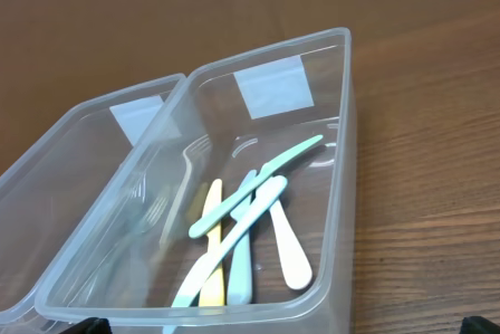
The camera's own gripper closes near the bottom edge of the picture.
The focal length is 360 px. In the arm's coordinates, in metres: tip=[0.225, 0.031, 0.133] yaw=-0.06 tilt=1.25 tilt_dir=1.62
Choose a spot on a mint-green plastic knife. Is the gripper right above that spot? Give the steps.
Mint-green plastic knife: pixel (211, 218)
Spot straight below the gripper: below the image
Gap right in the image ~ -0.119 m
Gap up in the image ~ 0.201 m
Image right, in the arm's axes = (cos(yaw), sin(yaw)) = (cos(-0.06), sin(-0.06)) = (0.998, -0.060)
Image up, in the arm's axes = (-sin(yaw), cos(yaw)) = (0.060, 0.998)
Move = gap right * image right + gap up * image up = -0.119 * (0.998, -0.060) + 0.201 * (0.060, 0.998) = (-0.107, 0.208) m
New position = tip + move = (0.225, 0.031) + (-0.107, 0.208) = (0.118, 0.239) m
Distance to move = sqrt((-0.107)**2 + 0.208**2) = 0.234 m
Lined up (within 0.02 m)? 0.234 >= 0.02, so no
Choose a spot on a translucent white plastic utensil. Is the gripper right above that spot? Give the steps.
Translucent white plastic utensil: pixel (273, 188)
Spot straight below the gripper: below the image
Gap right in the image ~ -0.052 m
Gap up in the image ~ 0.215 m
Image right, in the arm's axes = (cos(yaw), sin(yaw)) = (cos(-0.06), sin(-0.06)) = (0.998, -0.060)
Image up, in the arm's axes = (-sin(yaw), cos(yaw)) = (0.060, 0.998)
Move = gap right * image right + gap up * image up = -0.052 * (0.998, -0.060) + 0.215 * (0.060, 0.998) = (-0.039, 0.218) m
New position = tip + move = (0.225, 0.031) + (-0.039, 0.218) = (0.186, 0.249) m
Distance to move = sqrt((-0.039)**2 + 0.218**2) = 0.221 m
Lined up (within 0.02 m)? 0.221 >= 0.02, so no
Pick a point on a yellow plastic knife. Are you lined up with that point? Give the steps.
Yellow plastic knife: pixel (213, 288)
Spot straight below the gripper: below the image
Gap right in the image ~ -0.104 m
Gap up in the image ~ 0.119 m
Image right, in the arm's axes = (cos(yaw), sin(yaw)) = (cos(-0.06), sin(-0.06)) = (0.998, -0.060)
Image up, in the arm's axes = (-sin(yaw), cos(yaw)) = (0.060, 0.998)
Move = gap right * image right + gap up * image up = -0.104 * (0.998, -0.060) + 0.119 * (0.060, 0.998) = (-0.097, 0.125) m
New position = tip + move = (0.225, 0.031) + (-0.097, 0.125) = (0.128, 0.156) m
Distance to move = sqrt((-0.097)**2 + 0.125**2) = 0.158 m
Lined up (within 0.02 m)? 0.158 >= 0.02, so no
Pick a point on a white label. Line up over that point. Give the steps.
White label: pixel (273, 84)
Spot straight below the gripper: below the image
Gap right in the image ~ -0.041 m
Gap up in the image ~ 0.349 m
Image right, in the arm's axes = (cos(yaw), sin(yaw)) = (cos(-0.06), sin(-0.06)) = (0.998, -0.060)
Image up, in the arm's axes = (-sin(yaw), cos(yaw)) = (0.060, 0.998)
Move = gap right * image right + gap up * image up = -0.041 * (0.998, -0.060) + 0.349 * (0.060, 0.998) = (-0.020, 0.351) m
New position = tip + move = (0.225, 0.031) + (-0.020, 0.351) = (0.205, 0.382) m
Distance to move = sqrt((-0.020)**2 + 0.351**2) = 0.352 m
Lined up already (within 0.02 m)? 0.352 >= 0.02, so no
